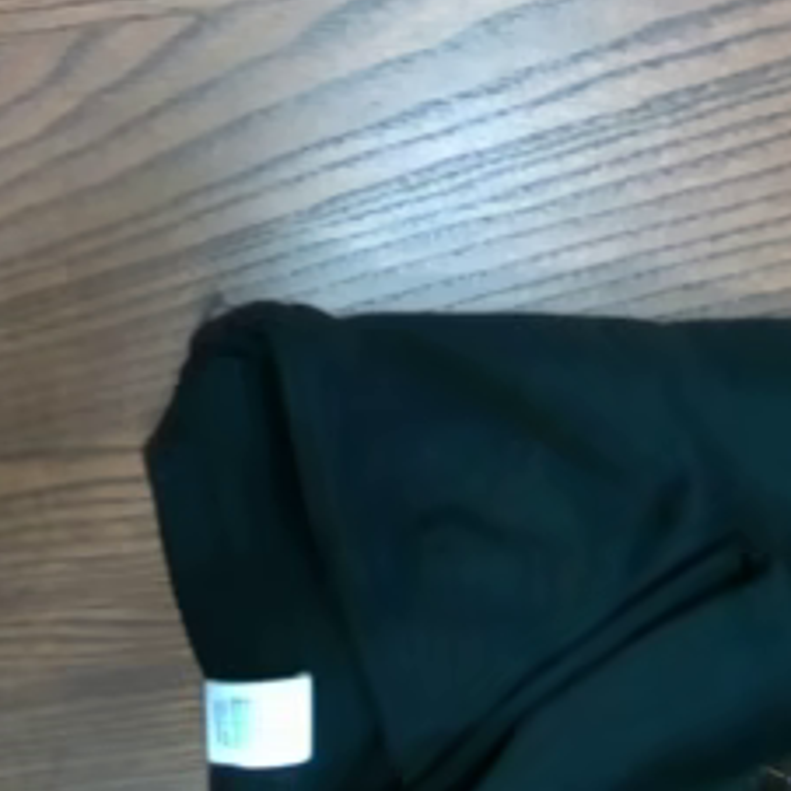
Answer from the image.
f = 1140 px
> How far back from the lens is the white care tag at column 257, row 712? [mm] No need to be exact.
344
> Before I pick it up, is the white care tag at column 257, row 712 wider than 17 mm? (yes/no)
Yes
